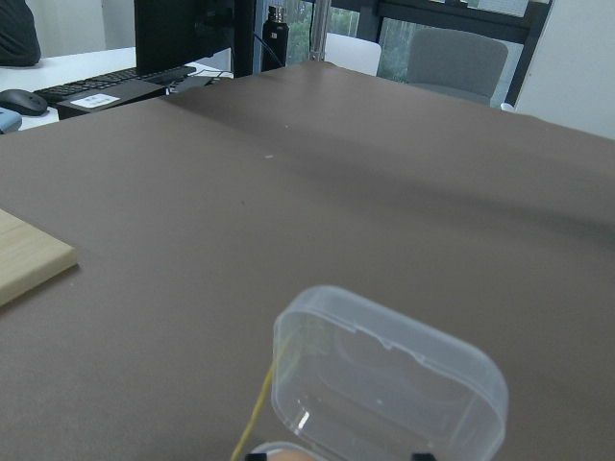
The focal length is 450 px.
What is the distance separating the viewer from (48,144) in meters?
0.59

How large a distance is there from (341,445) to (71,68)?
1314mm

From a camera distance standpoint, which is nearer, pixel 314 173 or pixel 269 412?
pixel 269 412

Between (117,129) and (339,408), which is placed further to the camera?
(117,129)

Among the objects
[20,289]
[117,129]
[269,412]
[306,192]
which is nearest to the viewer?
[269,412]

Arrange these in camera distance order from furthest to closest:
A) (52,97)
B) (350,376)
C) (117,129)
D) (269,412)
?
(52,97), (117,129), (269,412), (350,376)

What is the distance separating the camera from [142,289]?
1.246 ft

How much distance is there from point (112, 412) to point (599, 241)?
1.882 feet

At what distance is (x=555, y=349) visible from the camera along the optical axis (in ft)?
1.26

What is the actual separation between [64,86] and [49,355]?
920 mm

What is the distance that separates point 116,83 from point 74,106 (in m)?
0.30

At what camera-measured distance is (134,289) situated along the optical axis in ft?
1.24

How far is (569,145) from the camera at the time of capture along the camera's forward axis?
2.904 feet

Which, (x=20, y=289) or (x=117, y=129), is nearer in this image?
(x=20, y=289)

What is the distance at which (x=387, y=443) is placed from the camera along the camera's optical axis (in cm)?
22.9

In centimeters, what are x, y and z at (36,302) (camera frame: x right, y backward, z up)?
(-21.5, -35.2, -5.4)

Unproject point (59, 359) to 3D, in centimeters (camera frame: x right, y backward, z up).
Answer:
(-17.3, -30.9, -8.8)

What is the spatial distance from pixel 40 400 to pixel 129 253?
16.2cm

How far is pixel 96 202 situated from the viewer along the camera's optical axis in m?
0.49

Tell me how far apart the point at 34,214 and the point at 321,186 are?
329mm

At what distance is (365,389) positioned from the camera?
0.714ft

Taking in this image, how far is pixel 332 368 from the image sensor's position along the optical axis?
21.9cm

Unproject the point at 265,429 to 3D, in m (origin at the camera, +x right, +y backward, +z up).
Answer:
(-0.027, -0.286, -0.126)
